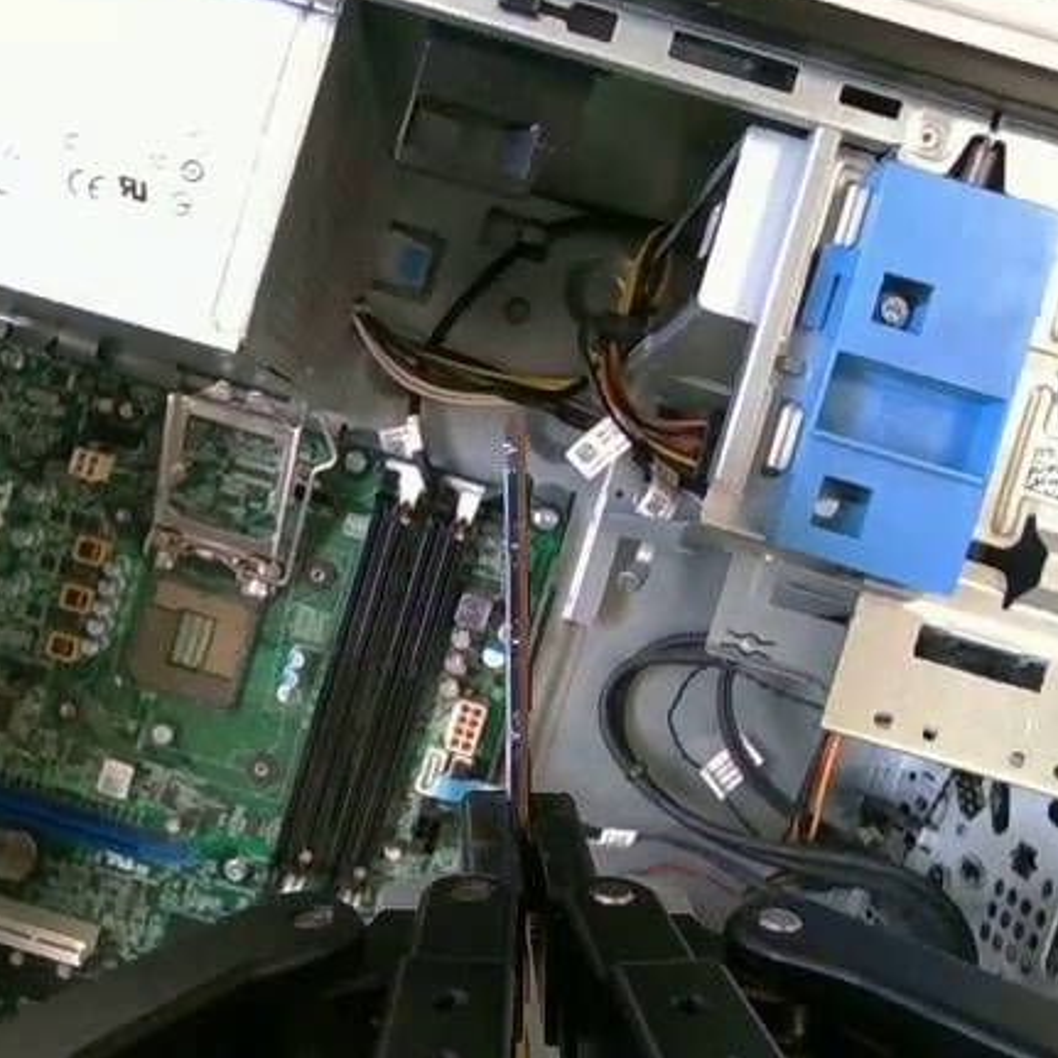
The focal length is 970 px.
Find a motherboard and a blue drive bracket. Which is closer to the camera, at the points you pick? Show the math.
Motherboard: pixel (175, 666), depth ≈ 35.5 cm
Blue drive bracket: pixel (919, 315), depth ≈ 19.9 cm
Depths: 19.9 < 35.5
Closer: blue drive bracket
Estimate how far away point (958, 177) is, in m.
0.201
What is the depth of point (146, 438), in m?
0.354
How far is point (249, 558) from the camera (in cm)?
34.8
